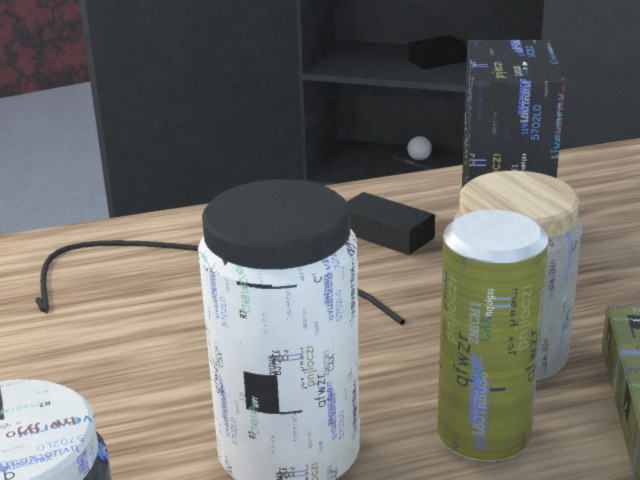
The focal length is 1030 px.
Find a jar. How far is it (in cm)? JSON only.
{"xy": [282, 329], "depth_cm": 49.4}
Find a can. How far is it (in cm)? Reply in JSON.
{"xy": [490, 333], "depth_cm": 52.4}
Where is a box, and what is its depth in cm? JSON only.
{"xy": [390, 223], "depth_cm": 77.8}
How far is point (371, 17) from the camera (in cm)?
167.5
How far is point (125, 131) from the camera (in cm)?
136.2
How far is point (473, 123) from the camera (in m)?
0.692
